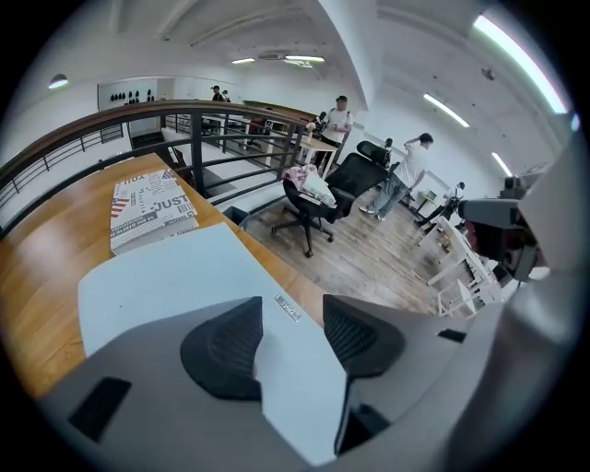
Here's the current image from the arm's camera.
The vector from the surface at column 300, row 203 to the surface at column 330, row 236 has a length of 0.625 metres.
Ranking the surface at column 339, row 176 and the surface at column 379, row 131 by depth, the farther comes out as the surface at column 379, row 131.
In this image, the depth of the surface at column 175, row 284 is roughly 0.135 metres.
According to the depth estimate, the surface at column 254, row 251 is 0.269 metres from the camera.
